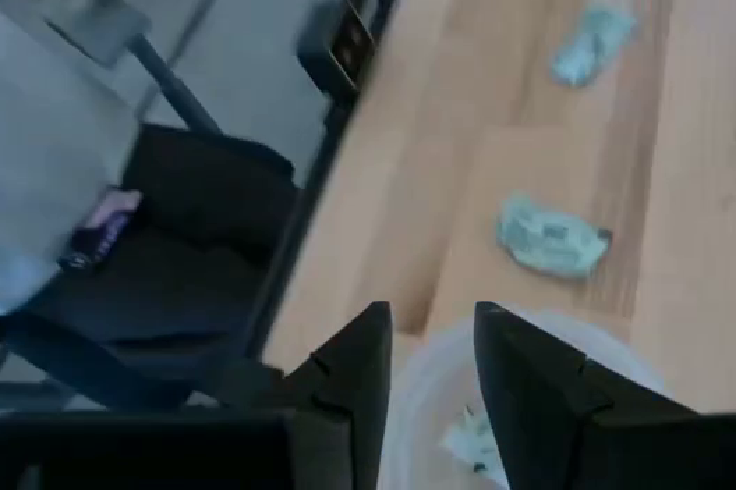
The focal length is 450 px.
For the fingers to line up with the packet at (476, 441), the hand should shift 2.9 centimetres right.
The packet at (476, 441) is at a depth of 20.2 centimetres.
The tool-frame vertical offset from the gripper line to the packet at (476, 441) comes out to 10.0 centimetres down.
